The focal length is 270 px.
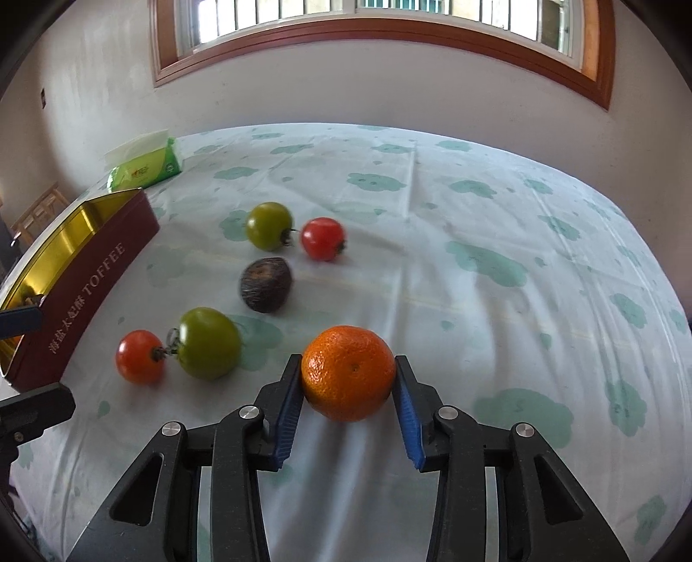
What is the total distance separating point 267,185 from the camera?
0.273m

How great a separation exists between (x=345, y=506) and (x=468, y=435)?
6.7 centimetres

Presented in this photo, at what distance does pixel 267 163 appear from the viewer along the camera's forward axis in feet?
1.058

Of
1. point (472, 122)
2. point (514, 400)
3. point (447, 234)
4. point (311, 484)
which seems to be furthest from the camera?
point (472, 122)

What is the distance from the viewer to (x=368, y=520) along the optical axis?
83mm

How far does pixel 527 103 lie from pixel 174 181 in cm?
81.6

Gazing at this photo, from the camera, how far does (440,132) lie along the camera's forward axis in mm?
594

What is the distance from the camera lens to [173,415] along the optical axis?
0.111 m

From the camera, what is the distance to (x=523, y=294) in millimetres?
167

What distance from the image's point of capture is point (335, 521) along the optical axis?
0.271 feet

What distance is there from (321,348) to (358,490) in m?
0.067

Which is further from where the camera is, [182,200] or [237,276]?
[182,200]

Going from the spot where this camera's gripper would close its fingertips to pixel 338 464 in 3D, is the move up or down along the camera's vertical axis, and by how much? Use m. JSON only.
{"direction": "down", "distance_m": 0.041}

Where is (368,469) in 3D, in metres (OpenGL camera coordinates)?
(0.010, -0.079, -0.100)

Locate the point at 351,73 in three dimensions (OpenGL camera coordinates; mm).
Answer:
(12, 584, -532)

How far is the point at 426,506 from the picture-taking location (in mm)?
86

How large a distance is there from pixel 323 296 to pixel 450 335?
0.266 ft

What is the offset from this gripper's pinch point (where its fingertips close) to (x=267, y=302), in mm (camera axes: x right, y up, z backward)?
(-46, 31, -18)

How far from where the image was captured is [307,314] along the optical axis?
158 millimetres

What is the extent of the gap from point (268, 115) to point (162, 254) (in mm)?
703

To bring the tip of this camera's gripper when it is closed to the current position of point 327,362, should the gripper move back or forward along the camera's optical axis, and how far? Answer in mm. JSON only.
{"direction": "back", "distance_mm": 33}

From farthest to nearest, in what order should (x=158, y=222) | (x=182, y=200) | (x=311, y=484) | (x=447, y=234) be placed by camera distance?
(x=182, y=200)
(x=158, y=222)
(x=447, y=234)
(x=311, y=484)

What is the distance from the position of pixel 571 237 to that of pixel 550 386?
21.2cm

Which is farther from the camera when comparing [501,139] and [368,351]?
[501,139]

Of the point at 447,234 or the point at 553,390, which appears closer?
the point at 553,390

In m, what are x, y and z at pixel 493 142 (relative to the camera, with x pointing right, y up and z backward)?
(0.398, 0.407, -0.560)

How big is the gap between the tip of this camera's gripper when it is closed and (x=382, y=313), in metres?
0.042
